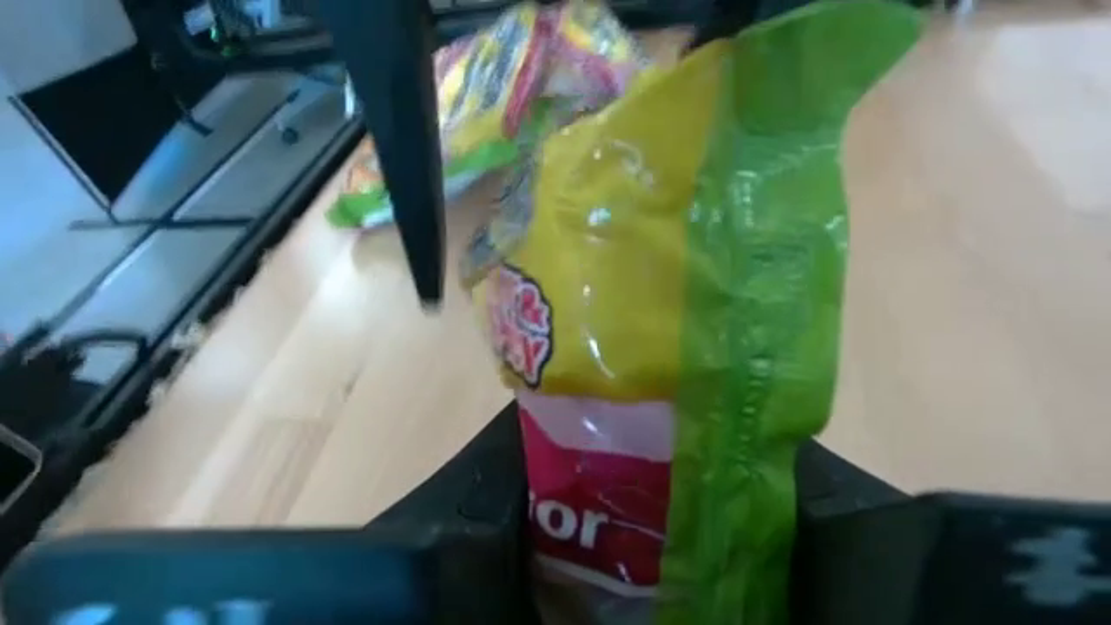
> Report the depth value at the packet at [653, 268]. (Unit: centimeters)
~6.4 centimeters
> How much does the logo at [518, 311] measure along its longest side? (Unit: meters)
~0.014 meters
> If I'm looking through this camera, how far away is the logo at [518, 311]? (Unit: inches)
~2.8 inches
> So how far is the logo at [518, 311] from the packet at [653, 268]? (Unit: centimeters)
~1.8 centimeters
